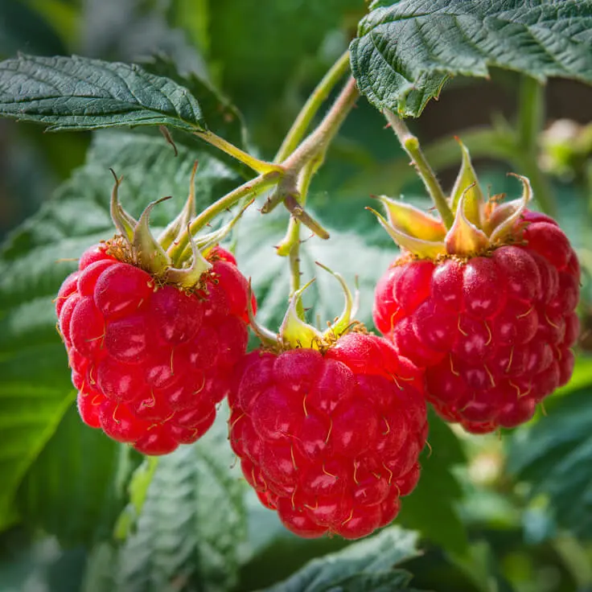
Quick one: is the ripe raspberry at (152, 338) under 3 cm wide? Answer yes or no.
Yes
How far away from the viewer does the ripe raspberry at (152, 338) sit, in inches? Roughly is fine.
Maybe 5 in.
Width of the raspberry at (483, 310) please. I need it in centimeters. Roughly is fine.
Just about 2 cm.
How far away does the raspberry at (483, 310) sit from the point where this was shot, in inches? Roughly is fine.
5 in or so.
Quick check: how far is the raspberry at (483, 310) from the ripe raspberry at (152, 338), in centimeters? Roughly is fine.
I'd say 3 cm.
